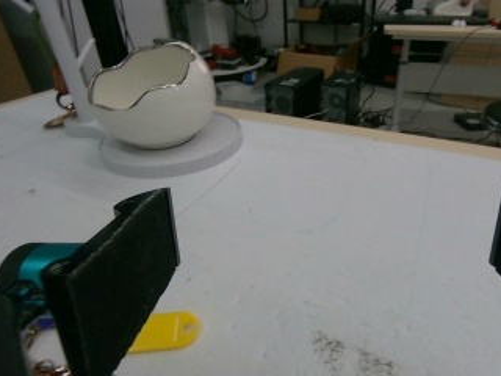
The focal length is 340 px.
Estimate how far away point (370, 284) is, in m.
0.235
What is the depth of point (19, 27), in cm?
176.3
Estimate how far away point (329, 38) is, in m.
3.028
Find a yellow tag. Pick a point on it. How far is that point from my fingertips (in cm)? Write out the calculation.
Where the fingertips would meet: at (324, 207), depth ~ 11.2 cm
Yellow tag: at (171, 328), depth ~ 20.2 cm
Ahead = object depth - fingertip depth = 20.2 - 11.2 = 9.0 cm
Right of the fingertips ~ -8.4 cm
Down from the fingertips ~ 7.7 cm
Total distance = sqrt(ahead**2 + right**2 + down**2) = sqrt(9.0**2 + (-8.4)**2 + 7.7**2) = 14.5 cm
